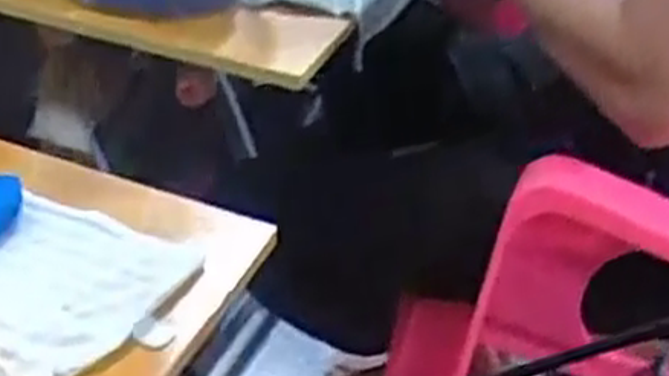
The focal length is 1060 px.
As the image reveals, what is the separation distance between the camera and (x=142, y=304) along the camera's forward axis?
0.62 meters

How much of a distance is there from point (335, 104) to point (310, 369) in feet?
1.45

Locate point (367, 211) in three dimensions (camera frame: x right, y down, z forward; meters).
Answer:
(0.033, 0.024, 1.093)

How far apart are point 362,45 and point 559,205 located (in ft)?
0.80

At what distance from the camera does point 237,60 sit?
0.85 metres

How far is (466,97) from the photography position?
1051 mm

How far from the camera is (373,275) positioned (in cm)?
115.5

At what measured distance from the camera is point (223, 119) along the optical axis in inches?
43.02

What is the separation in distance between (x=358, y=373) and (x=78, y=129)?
47.1 centimetres

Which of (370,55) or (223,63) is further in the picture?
(370,55)

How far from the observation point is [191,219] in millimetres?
712

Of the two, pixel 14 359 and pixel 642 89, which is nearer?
pixel 14 359

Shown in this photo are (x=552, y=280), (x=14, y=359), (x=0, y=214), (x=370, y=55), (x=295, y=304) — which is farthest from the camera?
(x=295, y=304)

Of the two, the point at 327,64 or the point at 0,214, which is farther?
the point at 327,64

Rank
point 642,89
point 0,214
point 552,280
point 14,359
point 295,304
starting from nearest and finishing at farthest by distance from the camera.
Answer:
point 14,359 < point 0,214 < point 642,89 < point 552,280 < point 295,304

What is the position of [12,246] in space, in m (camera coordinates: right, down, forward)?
(-0.204, 0.037, 0.656)

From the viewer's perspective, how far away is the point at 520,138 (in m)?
1.11

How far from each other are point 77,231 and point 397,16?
1.368 feet

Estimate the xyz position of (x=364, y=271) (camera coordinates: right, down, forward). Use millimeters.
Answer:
(32, 90, 1146)

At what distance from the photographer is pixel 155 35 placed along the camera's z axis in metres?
0.86

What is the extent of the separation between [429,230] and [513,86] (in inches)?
7.20

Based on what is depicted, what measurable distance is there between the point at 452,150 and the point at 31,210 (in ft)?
1.68

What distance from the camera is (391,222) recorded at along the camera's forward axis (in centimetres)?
111.7
